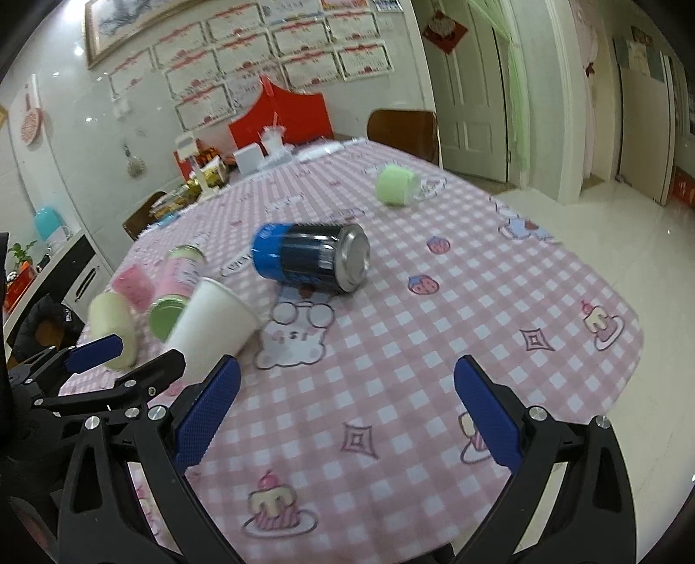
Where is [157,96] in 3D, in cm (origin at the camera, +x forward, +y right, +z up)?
(79.0, -89.8, 88.4)

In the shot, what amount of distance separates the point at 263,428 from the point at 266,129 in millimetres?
922

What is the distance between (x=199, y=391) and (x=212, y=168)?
94.1 centimetres

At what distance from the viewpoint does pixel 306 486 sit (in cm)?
13.4

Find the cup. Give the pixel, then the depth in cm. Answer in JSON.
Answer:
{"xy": [213, 334], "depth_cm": 19.7}

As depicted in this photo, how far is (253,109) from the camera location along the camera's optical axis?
2.834ft

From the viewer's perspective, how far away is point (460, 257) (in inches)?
10.36

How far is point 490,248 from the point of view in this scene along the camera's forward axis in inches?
10.30

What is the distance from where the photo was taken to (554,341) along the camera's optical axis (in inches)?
6.38

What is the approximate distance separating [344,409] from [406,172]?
304 mm

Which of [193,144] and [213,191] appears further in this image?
[213,191]

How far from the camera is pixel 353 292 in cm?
26.4

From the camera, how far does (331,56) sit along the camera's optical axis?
3.128 feet

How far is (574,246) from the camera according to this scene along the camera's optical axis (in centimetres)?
118.4

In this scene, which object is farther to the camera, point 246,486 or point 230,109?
point 230,109

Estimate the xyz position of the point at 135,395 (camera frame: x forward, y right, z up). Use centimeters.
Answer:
(8.5, -9.6, -5.1)

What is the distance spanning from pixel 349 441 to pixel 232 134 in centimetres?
117.1

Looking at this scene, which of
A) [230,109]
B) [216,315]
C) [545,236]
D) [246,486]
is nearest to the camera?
[246,486]
